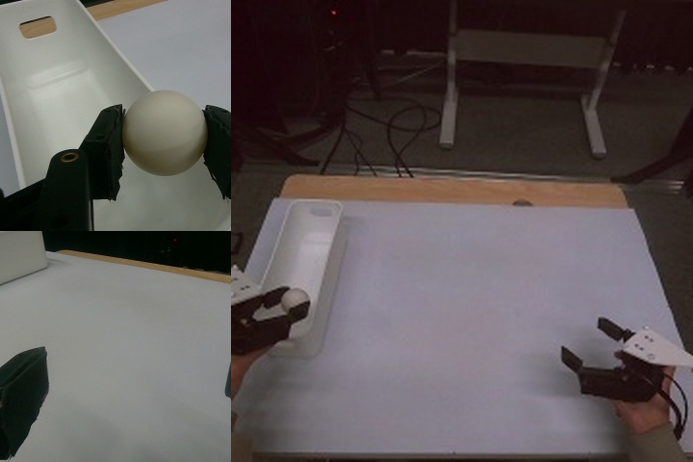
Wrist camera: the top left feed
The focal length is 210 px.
* **straight-line distance the white tray located at (61, 90) to the surface at (230, 84):** 0.23 metres
* **straight-line distance the surface at (95, 83) to the surface at (43, 126):** 0.09 metres
* **closest to lens, the white tray located at (61, 90) or the surface at (116, 33):** the white tray located at (61, 90)
* **camera depth of the surface at (163, 203):** 0.19 metres
* **deeper object, the surface at (230, 84) vs the surface at (47, 30):** the surface at (47, 30)
